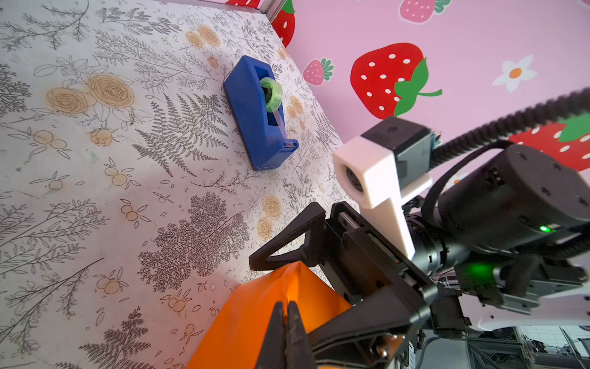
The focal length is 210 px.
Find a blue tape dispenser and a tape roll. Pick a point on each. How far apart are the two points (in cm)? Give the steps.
Blue tape dispenser: pixel (253, 89), depth ≈ 30.8 cm
Tape roll: pixel (271, 86), depth ≈ 31.4 cm
Difference across the image ≈ 2.8 cm
Depth difference = 31.4 − 30.8 = 0.6 cm
Straight-line distance = √(difference across the image² + depth difference²) = √(2.8² + 0.6²) = 2.9 cm
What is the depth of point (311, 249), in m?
0.21
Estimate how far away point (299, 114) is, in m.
0.50
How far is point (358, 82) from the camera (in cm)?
58.2
